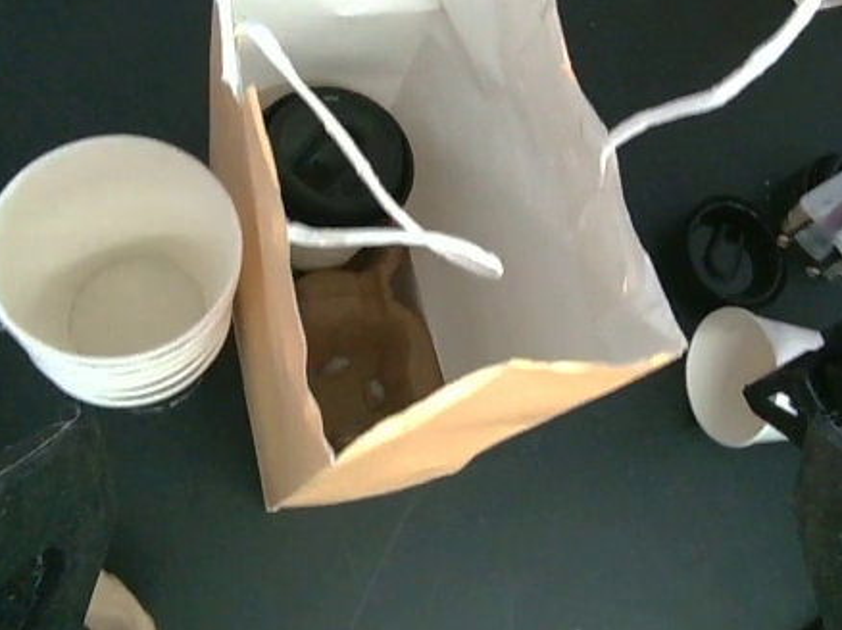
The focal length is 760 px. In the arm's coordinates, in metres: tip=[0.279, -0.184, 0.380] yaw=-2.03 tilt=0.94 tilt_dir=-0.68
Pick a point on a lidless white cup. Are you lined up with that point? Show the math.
Lidless white cup: at (739, 344)
Going straight down, the gripper lands at: (263, 553)
Offset right in the picture: about 0.291 m
Offset up in the picture: about 0.128 m
Picture right, in the arm's axes = (cos(yaw), sin(yaw)) = (cos(-2.03), sin(-2.03)) = (-0.443, -0.896)
Picture up, in the arm's axes = (-sin(yaw), cos(yaw)) = (0.896, -0.443)
Move = offset right * picture right + offset up * picture up = 0.291 * (-0.443, -0.896) + 0.128 * (0.896, -0.443) = (-0.014, -0.317) m
Target = tip + move = (0.279, -0.184) + (-0.014, -0.317) = (0.265, -0.501) m
Distance to move = sqrt((-0.014)^2 + (-0.317)^2) = 0.317 m
Lined up (within 0.02 m)? 0.317 >= 0.02, so no
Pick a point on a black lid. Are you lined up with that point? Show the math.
Black lid: at (323, 191)
Going straight down, the gripper lands at: (263, 553)
Offset right in the picture: about 0.005 m
Offset up in the picture: about 0.162 m
Picture right, in the arm's axes = (cos(yaw), sin(yaw)) = (cos(-2.03), sin(-2.03)) = (-0.443, -0.896)
Picture up, in the arm's axes = (-sin(yaw), cos(yaw)) = (0.896, -0.443)
Move = offset right * picture right + offset up * picture up = 0.005 * (-0.443, -0.896) + 0.162 * (0.896, -0.443) = (0.143, -0.076) m
Target = tip + move = (0.279, -0.184) + (0.143, -0.076) = (0.422, -0.260) m
Distance to move = sqrt(0.143^2 + (-0.076)^2) = 0.162 m
Lined up (within 0.02 m)? 0.162 >= 0.02, so no
